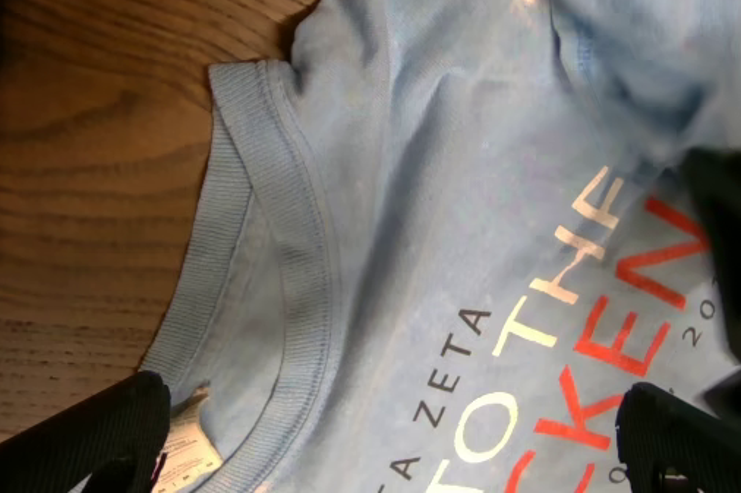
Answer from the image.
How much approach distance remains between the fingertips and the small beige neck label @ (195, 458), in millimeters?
50 millimeters
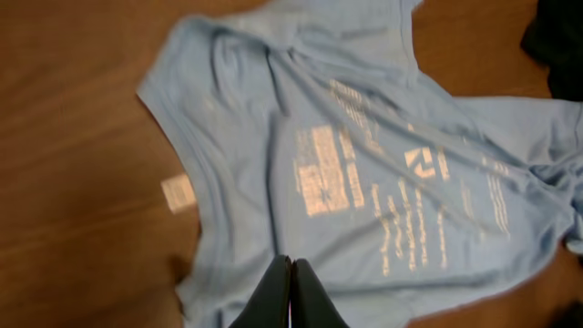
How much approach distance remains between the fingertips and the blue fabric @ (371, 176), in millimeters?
222 millimeters
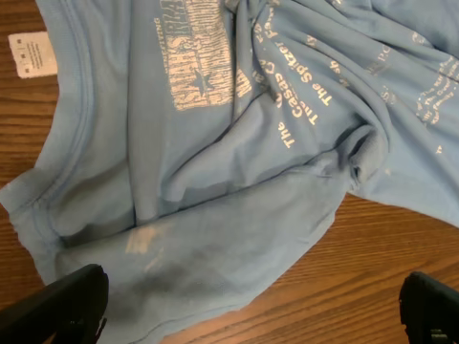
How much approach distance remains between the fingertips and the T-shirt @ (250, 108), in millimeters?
165 millimeters
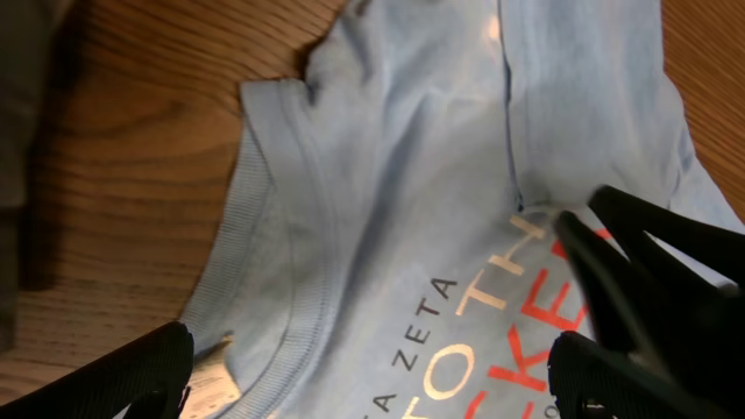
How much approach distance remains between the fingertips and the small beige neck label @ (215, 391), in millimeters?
50 millimeters
